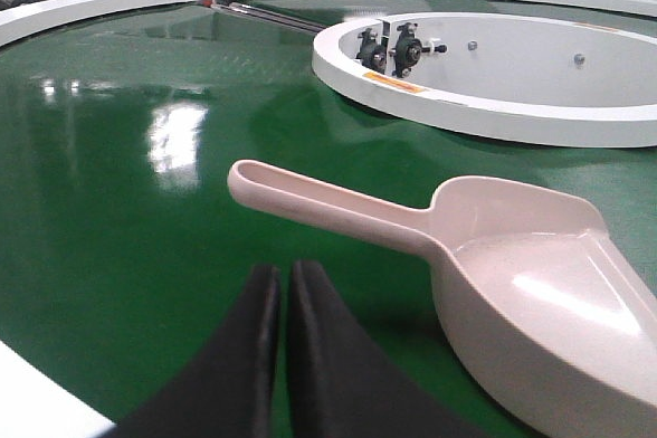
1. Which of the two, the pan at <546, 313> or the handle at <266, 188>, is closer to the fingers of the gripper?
handle
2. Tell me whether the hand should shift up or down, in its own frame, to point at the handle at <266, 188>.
down
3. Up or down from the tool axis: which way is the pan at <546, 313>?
down
